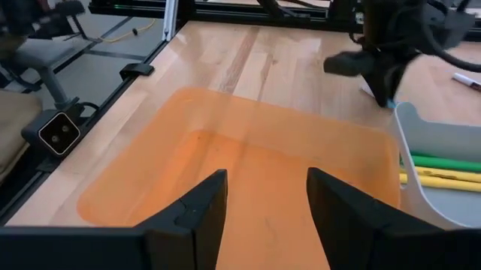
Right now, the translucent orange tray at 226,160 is 20.2 centimetres from the gripper tips.
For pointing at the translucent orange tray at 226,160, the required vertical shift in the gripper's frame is down.
